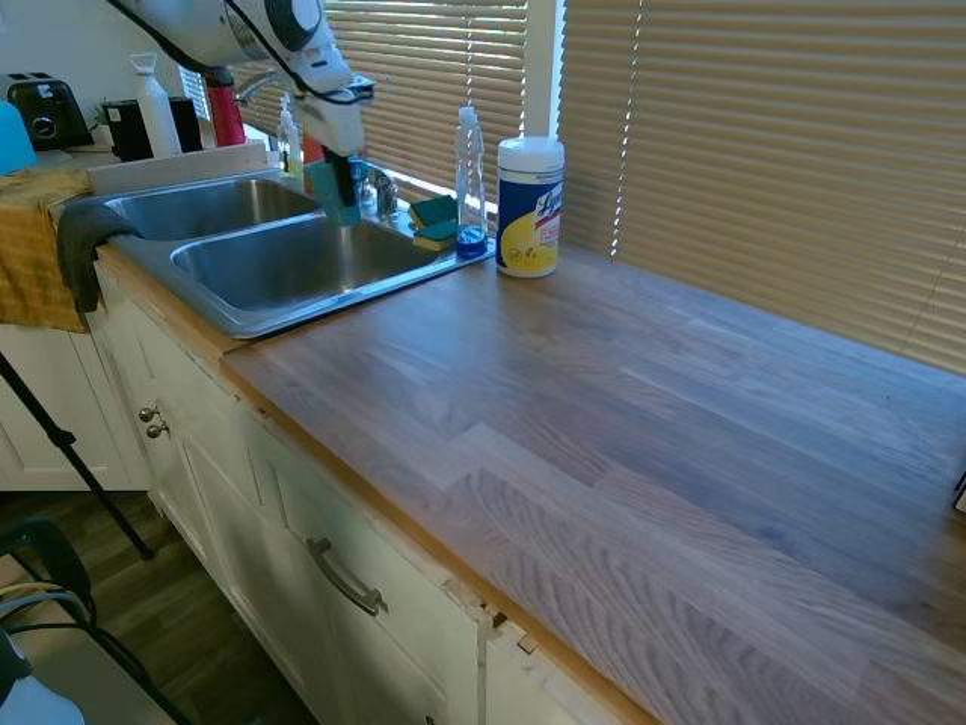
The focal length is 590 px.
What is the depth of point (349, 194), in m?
0.902
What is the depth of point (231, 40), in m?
0.664
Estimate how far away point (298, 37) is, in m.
0.673
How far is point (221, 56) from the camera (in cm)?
68.6
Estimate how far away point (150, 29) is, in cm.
64.4
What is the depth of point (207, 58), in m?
0.688
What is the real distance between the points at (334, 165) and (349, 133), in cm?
10.5
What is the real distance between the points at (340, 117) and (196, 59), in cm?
16.9
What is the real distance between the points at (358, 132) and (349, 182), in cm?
12.4
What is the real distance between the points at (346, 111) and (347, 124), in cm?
1.6
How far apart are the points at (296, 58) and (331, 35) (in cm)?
5.7
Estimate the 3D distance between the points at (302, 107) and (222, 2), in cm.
21.6
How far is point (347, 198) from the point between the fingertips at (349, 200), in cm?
1.2
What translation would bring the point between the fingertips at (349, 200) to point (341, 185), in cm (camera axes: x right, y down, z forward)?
-0.4, -1.4, -3.1
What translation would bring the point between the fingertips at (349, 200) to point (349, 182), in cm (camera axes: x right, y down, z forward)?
0.6, -2.0, -2.8
